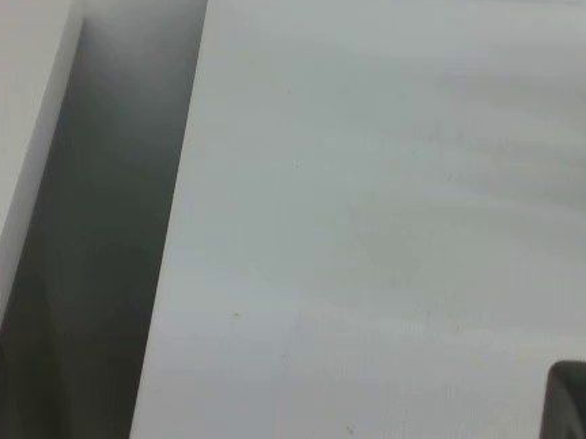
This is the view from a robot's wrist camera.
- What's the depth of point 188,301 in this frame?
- 33.1 cm.
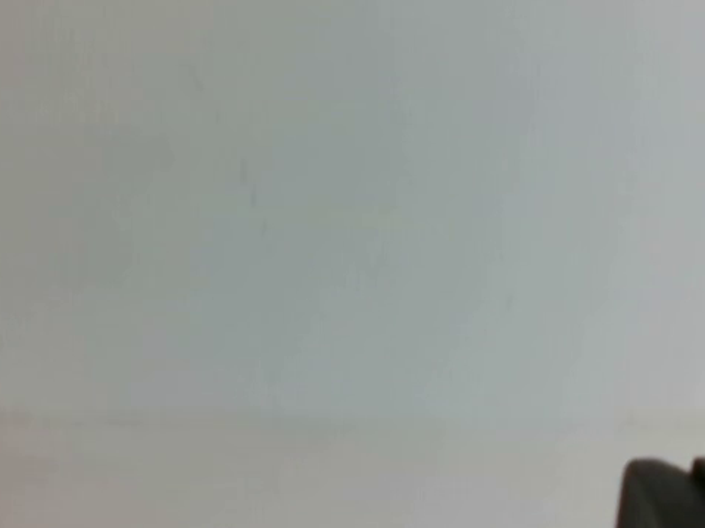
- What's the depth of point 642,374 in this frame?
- 69.9 cm.
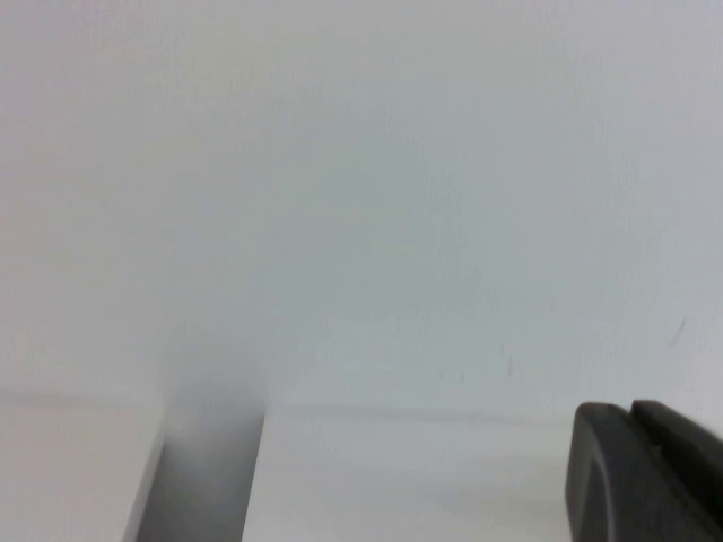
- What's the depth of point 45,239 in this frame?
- 50.3 cm.
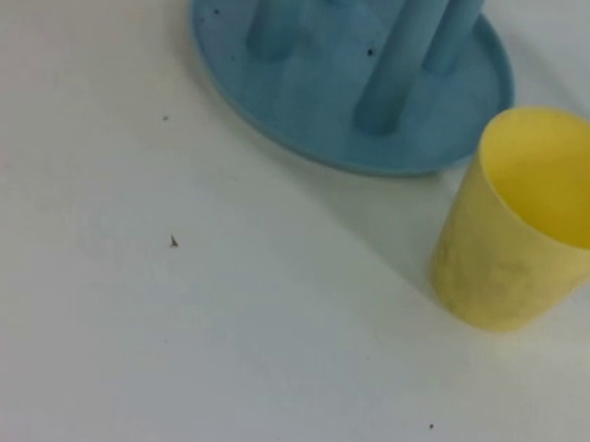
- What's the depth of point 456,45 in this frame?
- 49.2 cm.
